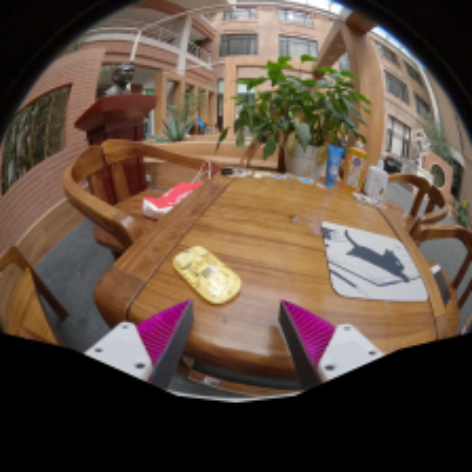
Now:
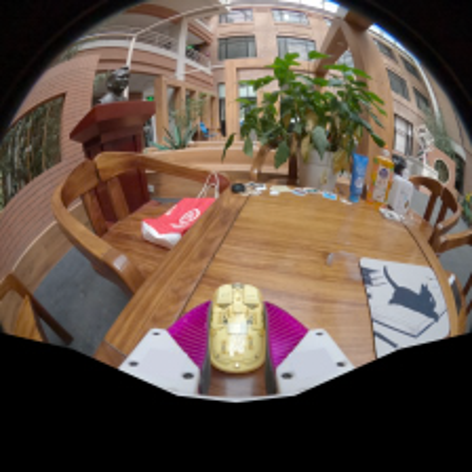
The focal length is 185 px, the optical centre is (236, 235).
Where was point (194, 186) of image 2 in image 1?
[189, 174]
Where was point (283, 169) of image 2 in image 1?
[272, 162]
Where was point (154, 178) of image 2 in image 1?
[152, 168]
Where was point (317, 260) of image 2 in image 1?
[284, 219]
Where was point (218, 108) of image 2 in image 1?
[216, 104]
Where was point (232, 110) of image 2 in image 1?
[230, 106]
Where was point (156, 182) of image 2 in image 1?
[154, 172]
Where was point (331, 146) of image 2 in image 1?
[317, 141]
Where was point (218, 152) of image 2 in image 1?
[212, 145]
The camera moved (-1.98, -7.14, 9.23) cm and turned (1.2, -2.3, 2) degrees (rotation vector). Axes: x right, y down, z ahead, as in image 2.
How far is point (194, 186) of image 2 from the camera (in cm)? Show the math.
In image 1: (189, 174)
Lens distortion: small
Without the rotation = (189, 174) rotated by (-1.2, 2.3, -2) degrees = (195, 180)
Parallax in y = 180 - 186 = -6 px, too small to triangulate
Estimated depth ≈ 189.3 cm
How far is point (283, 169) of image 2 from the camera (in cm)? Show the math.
In image 1: (272, 162)
Lens distortion: too large to triangulate
Estimated depth ≈ 142.7 cm
